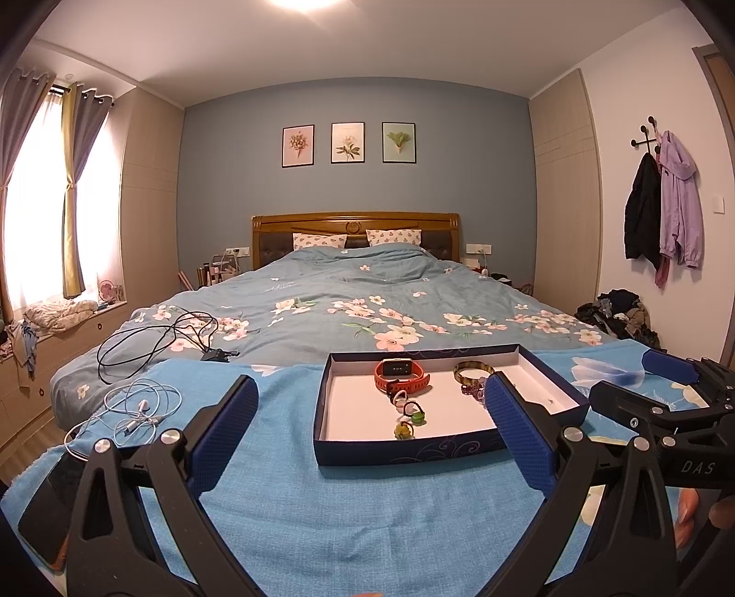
[request] In this picture, how far from the camera is point (357,138), in m? A rough figure will do.
[reply] about 2.2 m
[request] How far back from the lens is point (296,265), in m? A rough figure will do.
[reply] about 1.8 m
[request] Estimate how far from the lens point (400,268) is. Answer in m. A rough figure will do.
[reply] about 1.8 m
[request] Are the camera and point (173,298) separated by more than 2 m? Yes or no?
[reply] no
